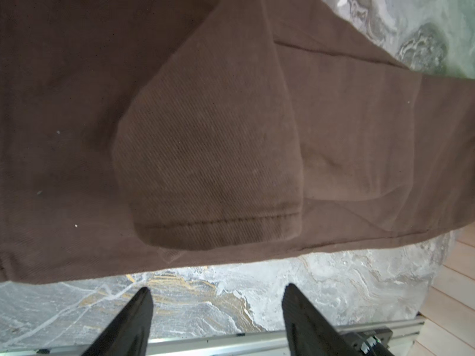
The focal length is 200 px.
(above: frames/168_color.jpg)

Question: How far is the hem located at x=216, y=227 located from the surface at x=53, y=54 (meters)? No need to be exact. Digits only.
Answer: 0.12

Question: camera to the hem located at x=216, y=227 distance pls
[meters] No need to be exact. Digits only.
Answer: 0.10

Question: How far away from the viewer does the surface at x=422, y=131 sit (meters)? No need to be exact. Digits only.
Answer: 0.30

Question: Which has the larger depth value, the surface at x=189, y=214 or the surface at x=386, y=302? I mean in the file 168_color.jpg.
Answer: surface at x=386, y=302

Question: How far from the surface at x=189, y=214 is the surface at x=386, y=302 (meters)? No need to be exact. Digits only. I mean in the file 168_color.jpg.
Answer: 0.51

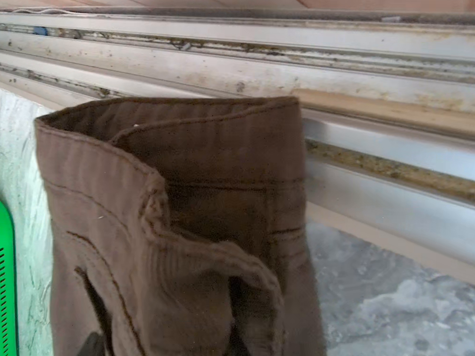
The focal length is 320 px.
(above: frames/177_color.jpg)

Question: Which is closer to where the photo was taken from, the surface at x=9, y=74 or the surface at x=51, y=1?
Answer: surface at x=51, y=1

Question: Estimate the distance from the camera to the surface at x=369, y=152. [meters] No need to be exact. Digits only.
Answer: 0.16

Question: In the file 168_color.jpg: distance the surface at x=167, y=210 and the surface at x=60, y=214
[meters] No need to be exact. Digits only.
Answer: 0.08

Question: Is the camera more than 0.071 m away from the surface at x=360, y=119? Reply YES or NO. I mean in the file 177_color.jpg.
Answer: YES

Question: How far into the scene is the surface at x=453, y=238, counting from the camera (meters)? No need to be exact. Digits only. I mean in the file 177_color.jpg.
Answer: 0.15

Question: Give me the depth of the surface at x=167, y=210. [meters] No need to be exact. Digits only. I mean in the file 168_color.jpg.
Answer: 0.09

